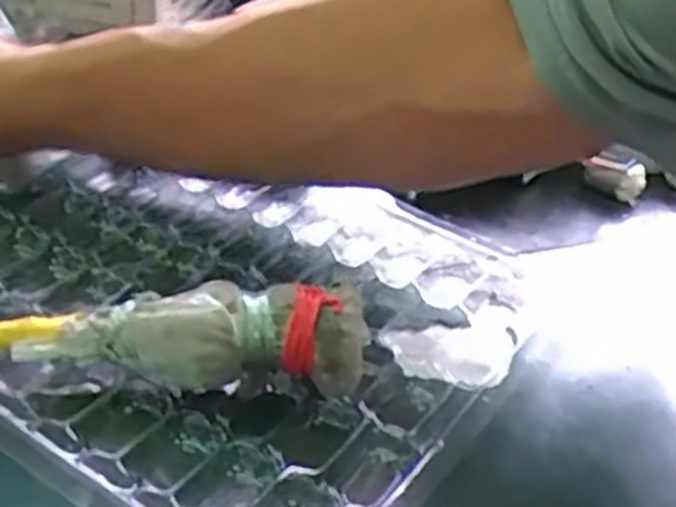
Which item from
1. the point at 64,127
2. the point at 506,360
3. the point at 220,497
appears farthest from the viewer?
the point at 64,127

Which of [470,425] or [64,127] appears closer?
[470,425]

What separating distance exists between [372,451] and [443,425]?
27 mm

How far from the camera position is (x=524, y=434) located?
306mm

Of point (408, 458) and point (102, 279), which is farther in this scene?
point (102, 279)

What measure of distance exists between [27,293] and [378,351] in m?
0.138

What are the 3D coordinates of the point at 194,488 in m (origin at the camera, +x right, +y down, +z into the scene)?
(-0.044, 0.072, 0.269)

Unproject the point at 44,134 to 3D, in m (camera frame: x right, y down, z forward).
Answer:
(-0.136, -0.055, 0.404)

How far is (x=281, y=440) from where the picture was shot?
0.949 feet

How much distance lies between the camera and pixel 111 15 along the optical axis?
57.2 centimetres

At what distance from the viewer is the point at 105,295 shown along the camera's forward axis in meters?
0.352

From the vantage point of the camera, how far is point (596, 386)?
341 millimetres

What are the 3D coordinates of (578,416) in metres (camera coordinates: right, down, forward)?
(0.087, 0.059, 0.321)

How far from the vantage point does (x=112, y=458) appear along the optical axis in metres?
0.275

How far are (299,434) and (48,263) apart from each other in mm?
138

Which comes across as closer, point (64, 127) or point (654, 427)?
point (654, 427)

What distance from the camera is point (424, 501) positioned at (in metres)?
0.273

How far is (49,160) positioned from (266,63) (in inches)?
5.24

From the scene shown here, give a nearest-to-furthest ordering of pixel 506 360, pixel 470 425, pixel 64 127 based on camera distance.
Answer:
pixel 470 425, pixel 506 360, pixel 64 127

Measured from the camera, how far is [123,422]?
0.292 meters

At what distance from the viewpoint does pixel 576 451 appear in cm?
30.7

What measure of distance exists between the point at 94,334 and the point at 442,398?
0.123 m
